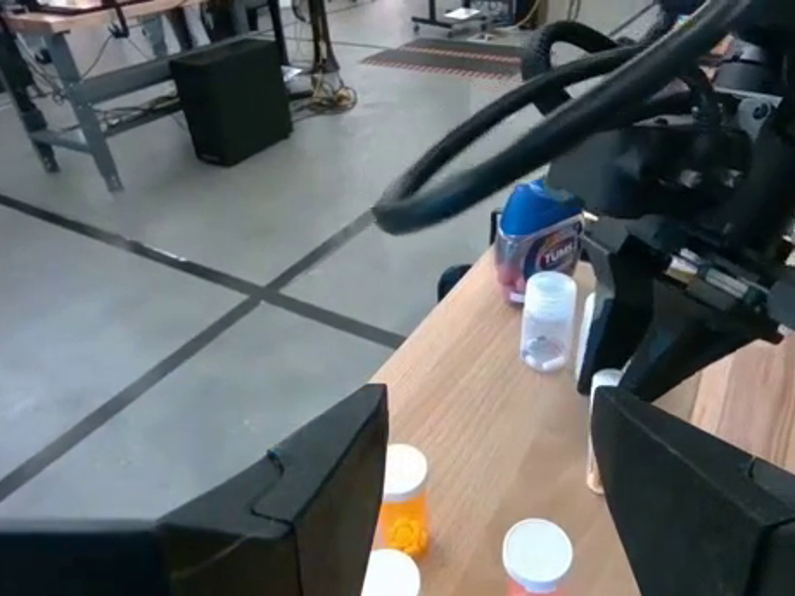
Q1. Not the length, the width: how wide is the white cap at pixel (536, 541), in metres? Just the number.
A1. 0.024

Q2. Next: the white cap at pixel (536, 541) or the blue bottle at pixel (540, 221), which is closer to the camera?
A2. white cap

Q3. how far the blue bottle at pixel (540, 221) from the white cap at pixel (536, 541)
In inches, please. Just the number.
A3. 9.4

